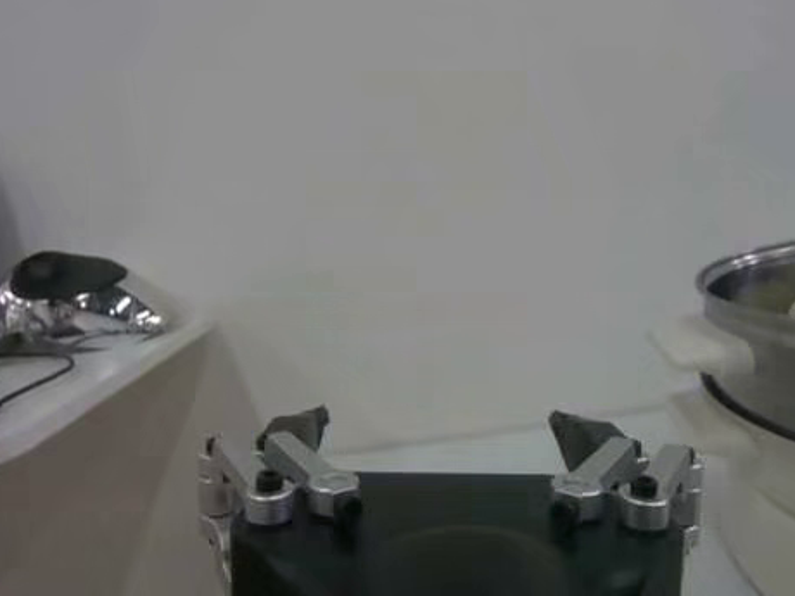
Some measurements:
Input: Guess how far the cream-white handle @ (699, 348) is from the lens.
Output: About 0.366 m
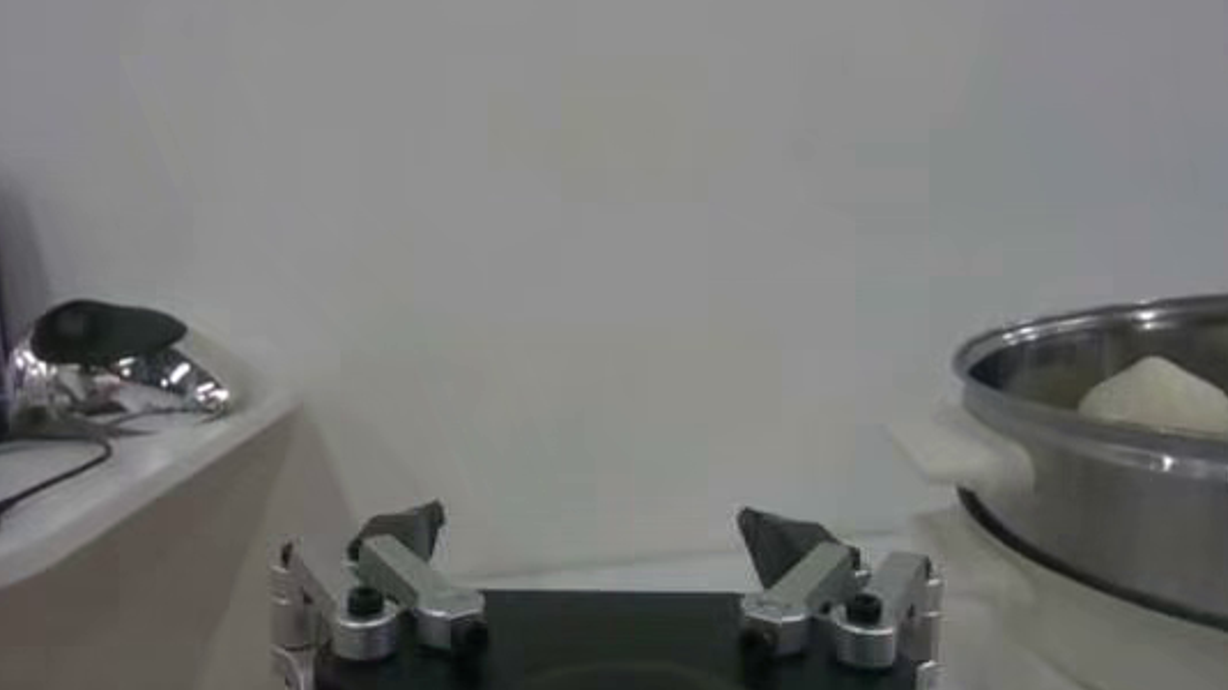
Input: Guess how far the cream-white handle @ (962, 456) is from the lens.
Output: About 0.353 m
